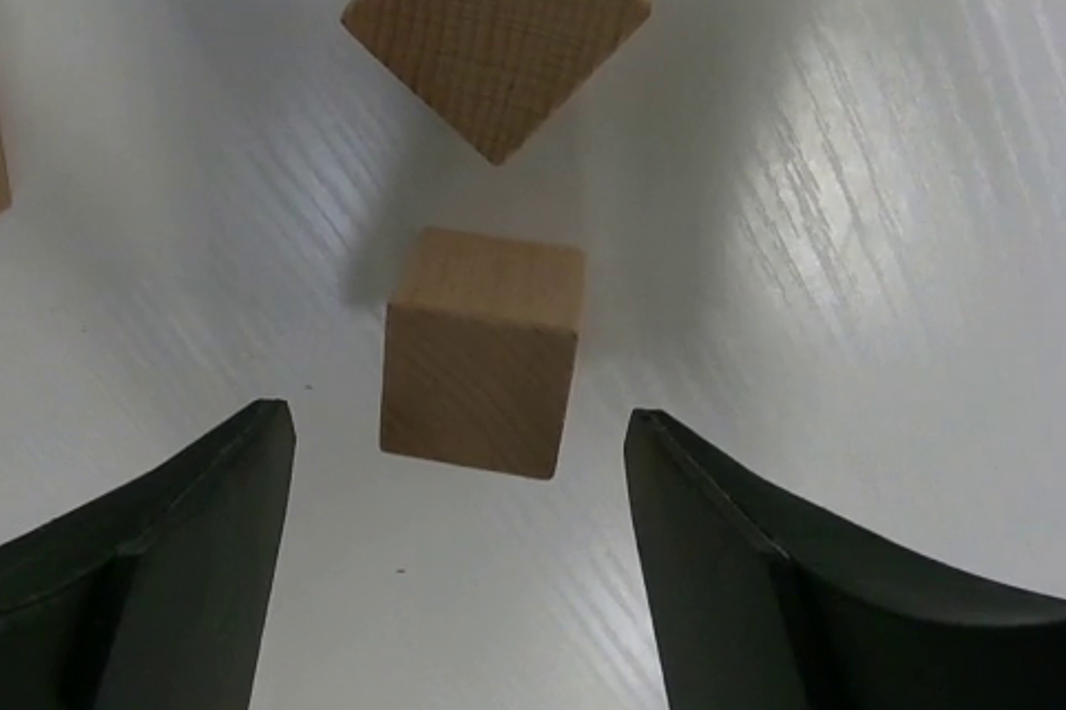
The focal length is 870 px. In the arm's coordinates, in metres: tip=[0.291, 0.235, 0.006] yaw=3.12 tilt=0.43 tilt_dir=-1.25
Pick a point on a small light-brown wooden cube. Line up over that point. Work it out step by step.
Small light-brown wooden cube: pixel (478, 352)
Going straight down, the gripper lands at: (451, 431)
Gap right in the image ≈ 0.006 m
Gap up in the image ≈ 0.018 m
Image right, in the arm's axes = (cos(yaw), sin(yaw)) = (cos(3.12), sin(3.12)) = (-1.000, 0.022)
Image up, in the arm's axes = (-sin(yaw), cos(yaw)) = (-0.022, -1.000)
Move = gap right × image right + gap up × image up = 0.006 × (-1.000, 0.022) + 0.018 × (-0.022, -1.000) = (-0.006, -0.018) m
Target = tip + move = (0.291, 0.235) + (-0.006, -0.018) = (0.285, 0.217) m
Distance to move = √((-0.006)² + (-0.018)²) = 0.019 m
Lined up before the move (within 0.02 m)? 0.019 < 0.02, so yes
